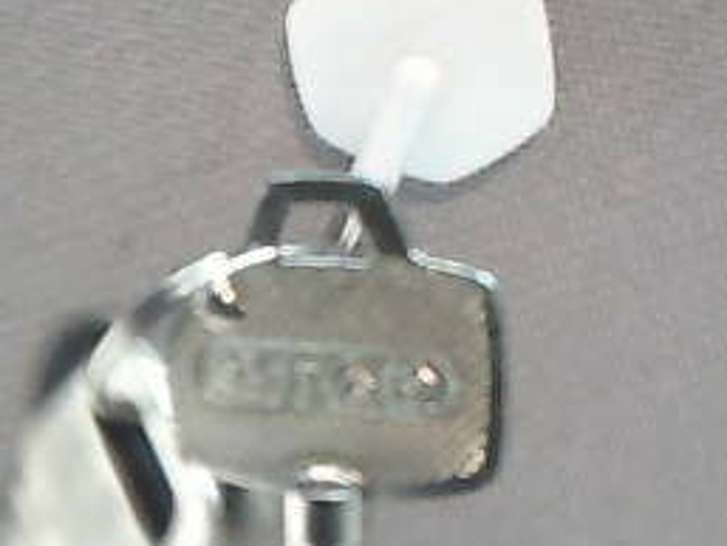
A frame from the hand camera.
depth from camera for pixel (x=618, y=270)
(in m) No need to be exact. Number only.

0.16

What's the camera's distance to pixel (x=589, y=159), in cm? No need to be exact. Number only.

15

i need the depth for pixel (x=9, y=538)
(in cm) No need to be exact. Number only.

21

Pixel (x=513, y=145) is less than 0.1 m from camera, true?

Nope

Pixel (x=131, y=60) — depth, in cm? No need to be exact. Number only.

16

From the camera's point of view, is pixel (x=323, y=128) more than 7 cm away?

Yep

